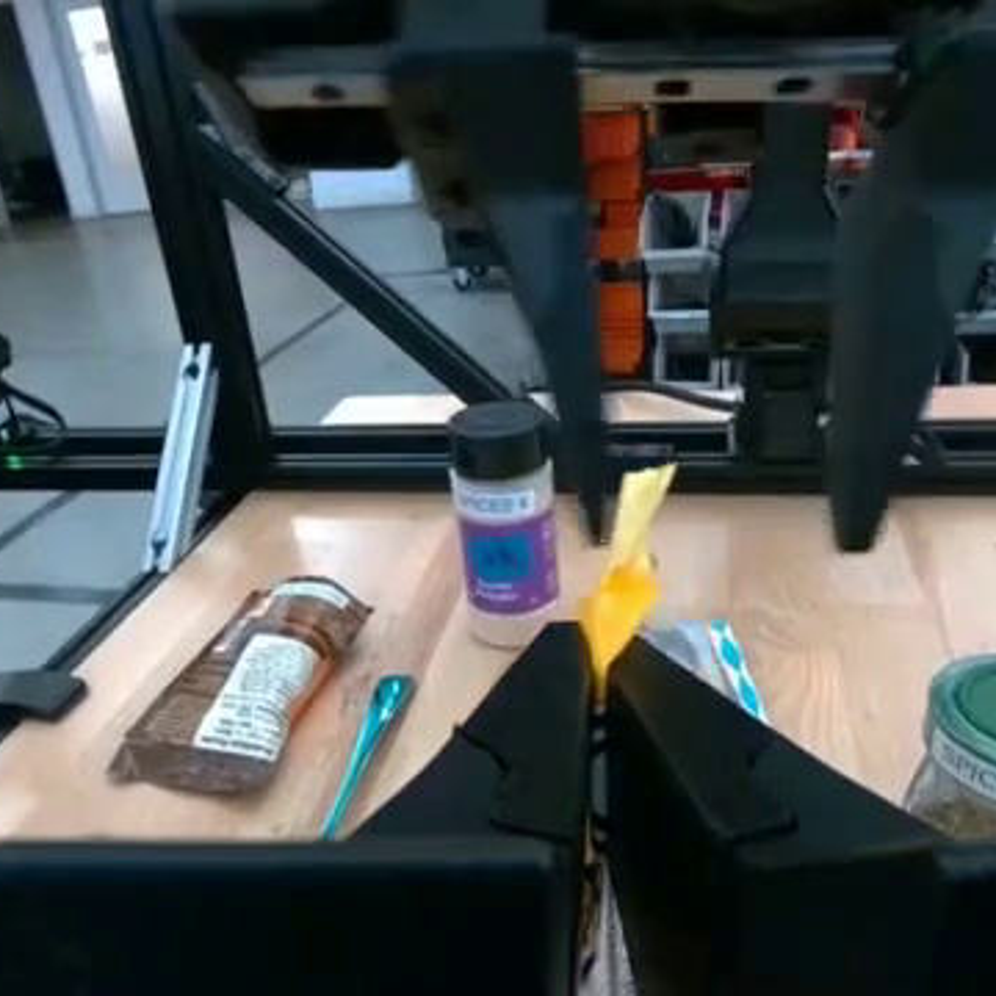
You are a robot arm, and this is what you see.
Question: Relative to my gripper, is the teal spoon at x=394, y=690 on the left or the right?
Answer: Left.

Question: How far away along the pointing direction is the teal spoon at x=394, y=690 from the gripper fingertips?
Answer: Approximately 10.0 inches.

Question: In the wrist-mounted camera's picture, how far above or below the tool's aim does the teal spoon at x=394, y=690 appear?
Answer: 6.5 inches down.

